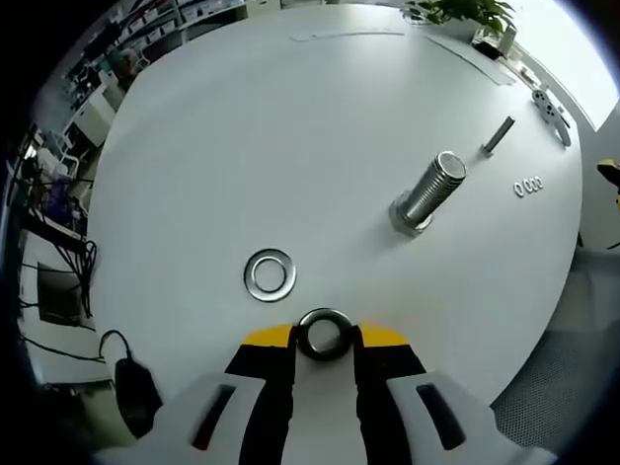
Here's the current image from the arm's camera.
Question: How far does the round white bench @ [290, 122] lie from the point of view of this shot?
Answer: ~18.6 cm

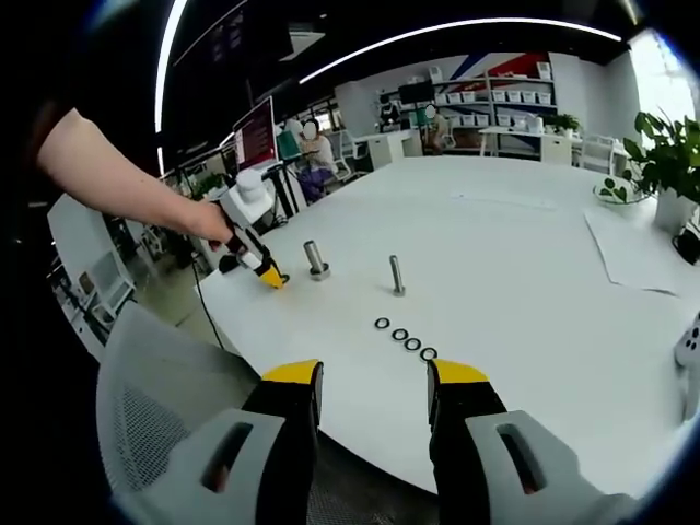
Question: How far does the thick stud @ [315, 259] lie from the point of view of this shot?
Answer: ~37.9 cm

